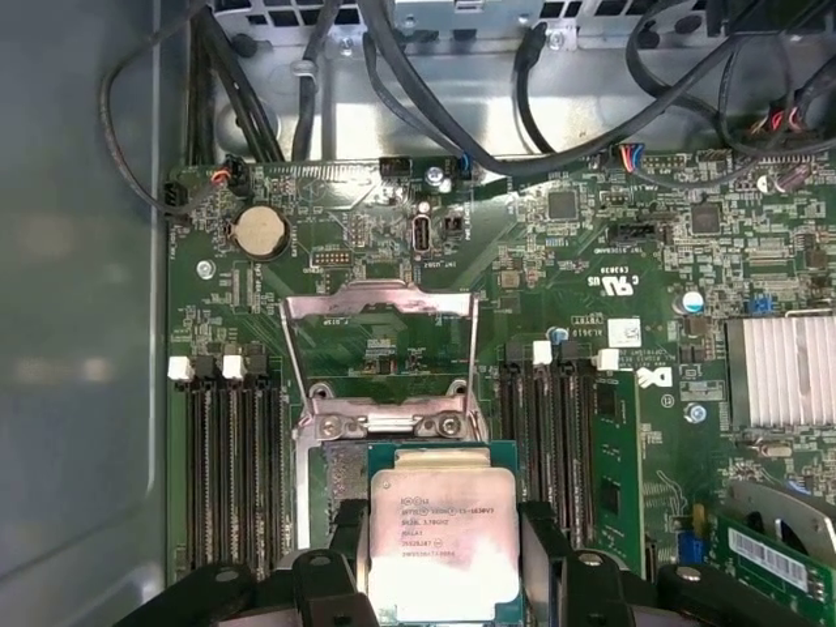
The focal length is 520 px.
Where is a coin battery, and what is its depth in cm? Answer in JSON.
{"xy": [260, 231], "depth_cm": 20.6}
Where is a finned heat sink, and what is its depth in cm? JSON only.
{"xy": [784, 369], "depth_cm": 19.6}
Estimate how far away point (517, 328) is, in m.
0.21
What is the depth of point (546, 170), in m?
0.20
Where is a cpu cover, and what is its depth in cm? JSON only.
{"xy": [379, 305], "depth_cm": 21.0}
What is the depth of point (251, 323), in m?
0.21
